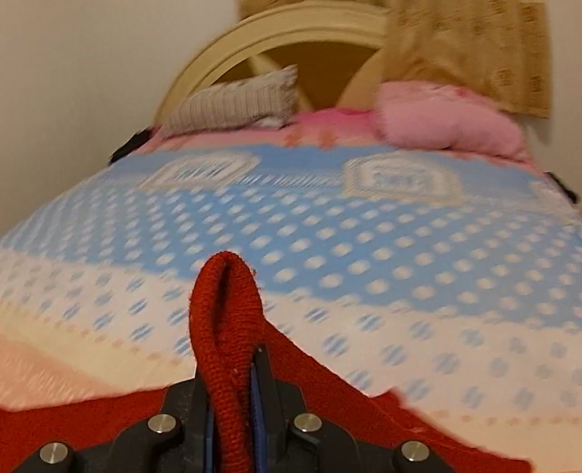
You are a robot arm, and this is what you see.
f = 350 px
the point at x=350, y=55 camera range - 1.4 metres
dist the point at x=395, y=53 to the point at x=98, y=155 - 1.9 metres
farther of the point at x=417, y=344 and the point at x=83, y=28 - the point at x=83, y=28
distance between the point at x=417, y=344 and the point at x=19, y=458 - 0.5 metres
